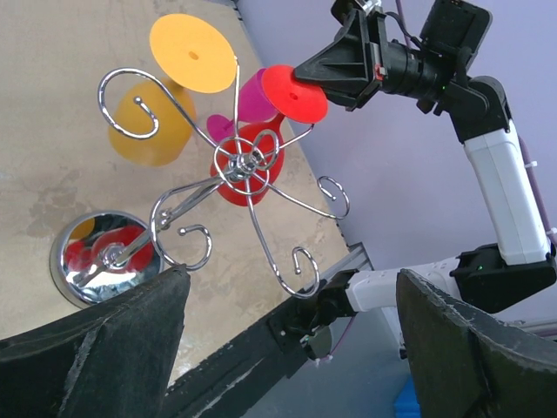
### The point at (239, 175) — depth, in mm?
330 millimetres

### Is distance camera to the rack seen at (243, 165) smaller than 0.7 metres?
yes

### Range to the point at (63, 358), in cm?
7.5 centimetres

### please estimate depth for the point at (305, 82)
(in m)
0.393 metres

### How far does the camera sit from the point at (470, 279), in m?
0.488 metres

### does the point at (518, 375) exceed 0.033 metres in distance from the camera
yes

